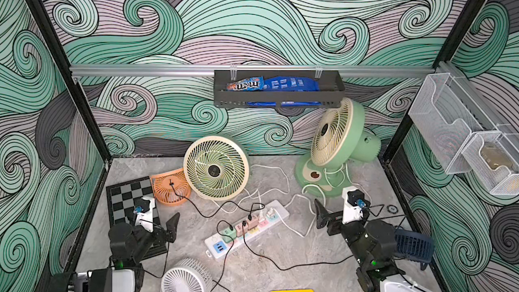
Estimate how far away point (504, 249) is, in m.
0.75
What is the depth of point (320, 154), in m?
0.96
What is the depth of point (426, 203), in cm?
104.6
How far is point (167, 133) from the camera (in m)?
1.22
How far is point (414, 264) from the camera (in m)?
0.93
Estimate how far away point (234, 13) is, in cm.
85.8
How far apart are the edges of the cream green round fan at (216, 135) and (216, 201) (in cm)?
23.0
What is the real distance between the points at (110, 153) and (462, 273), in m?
1.32
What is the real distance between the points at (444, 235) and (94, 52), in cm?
125.9
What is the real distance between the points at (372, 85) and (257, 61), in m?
0.41
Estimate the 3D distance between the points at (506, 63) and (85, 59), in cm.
118.8
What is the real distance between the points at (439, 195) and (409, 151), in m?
0.22
